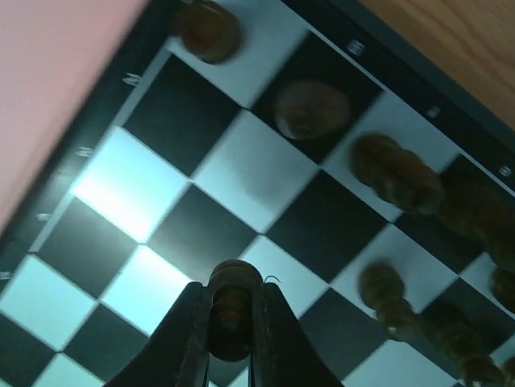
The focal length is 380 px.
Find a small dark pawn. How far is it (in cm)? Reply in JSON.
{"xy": [447, 326], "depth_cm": 13.5}
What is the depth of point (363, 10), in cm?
11.7
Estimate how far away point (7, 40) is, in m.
0.145
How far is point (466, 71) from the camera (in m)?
0.134
